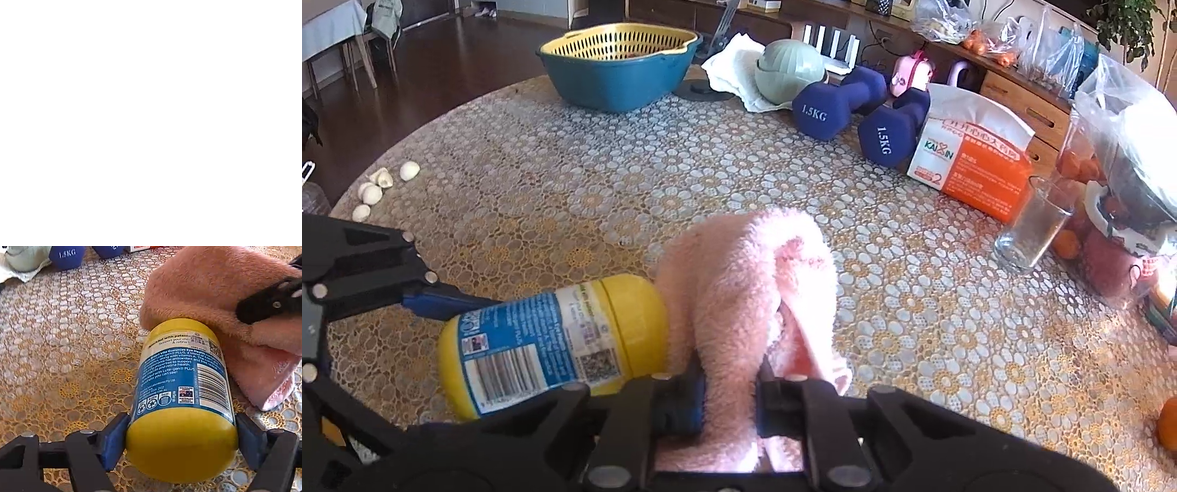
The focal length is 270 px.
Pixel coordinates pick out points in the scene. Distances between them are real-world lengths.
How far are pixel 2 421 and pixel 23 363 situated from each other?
0.248ft

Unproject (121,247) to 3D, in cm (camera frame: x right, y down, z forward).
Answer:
(-5.7, -21.6, 45.0)

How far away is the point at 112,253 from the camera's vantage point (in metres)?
0.45

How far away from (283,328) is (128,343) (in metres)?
0.16

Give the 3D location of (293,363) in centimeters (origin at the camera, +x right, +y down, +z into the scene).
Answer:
(9.8, -0.3, 16.9)

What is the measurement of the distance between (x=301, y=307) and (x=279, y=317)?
0.03 m

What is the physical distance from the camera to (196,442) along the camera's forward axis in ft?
0.39

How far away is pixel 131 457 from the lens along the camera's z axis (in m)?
0.13

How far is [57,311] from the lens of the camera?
33.8cm

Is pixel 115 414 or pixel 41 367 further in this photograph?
pixel 41 367

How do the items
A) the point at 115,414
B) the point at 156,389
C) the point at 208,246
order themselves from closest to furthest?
the point at 156,389
the point at 208,246
the point at 115,414

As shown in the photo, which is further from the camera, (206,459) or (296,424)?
(296,424)

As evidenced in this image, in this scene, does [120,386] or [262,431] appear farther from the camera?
[120,386]

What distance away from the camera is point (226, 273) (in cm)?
17.8

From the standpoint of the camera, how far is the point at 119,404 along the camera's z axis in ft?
0.72

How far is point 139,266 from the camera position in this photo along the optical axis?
42.4 cm

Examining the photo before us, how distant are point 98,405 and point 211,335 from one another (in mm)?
108

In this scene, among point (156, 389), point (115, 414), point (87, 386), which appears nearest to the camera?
point (156, 389)

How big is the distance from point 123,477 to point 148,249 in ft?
1.42

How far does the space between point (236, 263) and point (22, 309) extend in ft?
1.01

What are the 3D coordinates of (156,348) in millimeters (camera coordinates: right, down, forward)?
(3, -13, 170)

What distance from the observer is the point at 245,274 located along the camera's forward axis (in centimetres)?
17.2

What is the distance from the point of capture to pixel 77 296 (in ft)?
1.19
